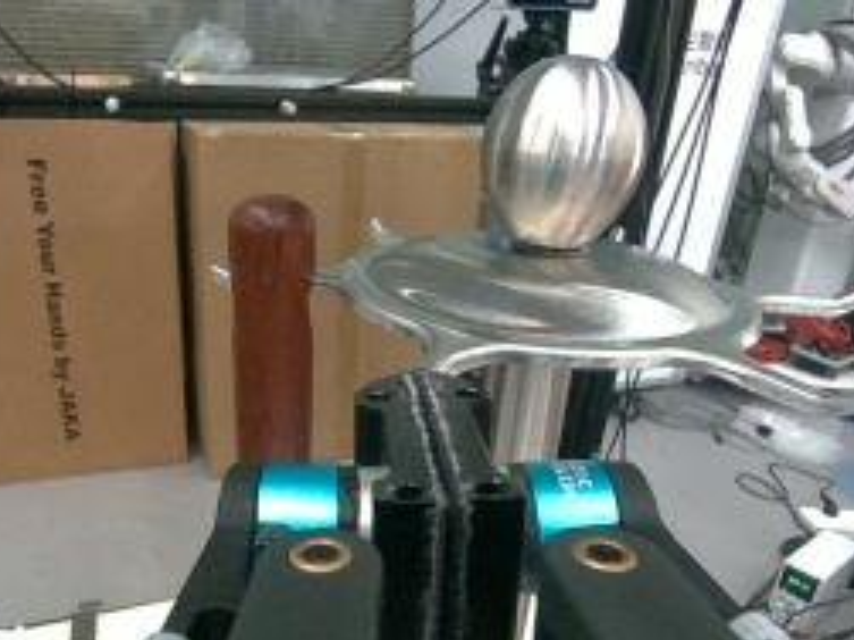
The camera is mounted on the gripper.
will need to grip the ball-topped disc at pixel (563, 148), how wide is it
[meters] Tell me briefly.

The ball-topped disc at pixel (563, 148) has a width of 0.030m.

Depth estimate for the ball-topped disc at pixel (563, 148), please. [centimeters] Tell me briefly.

The distance from the camera to the ball-topped disc at pixel (563, 148) is 14.0cm.

